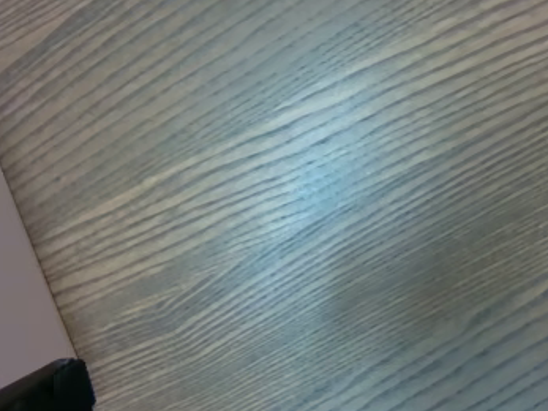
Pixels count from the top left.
How far is the spot at pixel x=289, y=256 from where the picture was taken? (Unit: meters)
Around 0.316 m

Which of these two is further from the camera: the spot at pixel x=537, y=286, the spot at pixel x=103, y=146?
The spot at pixel x=103, y=146

How distant is the spot at pixel x=289, y=256 from the spot at pixel x=409, y=179? (Unit: meters)
Around 0.087 m

Please tell me the depth of the spot at pixel x=452, y=345 as seen from the camera. (Unit: meters)
Around 0.297 m

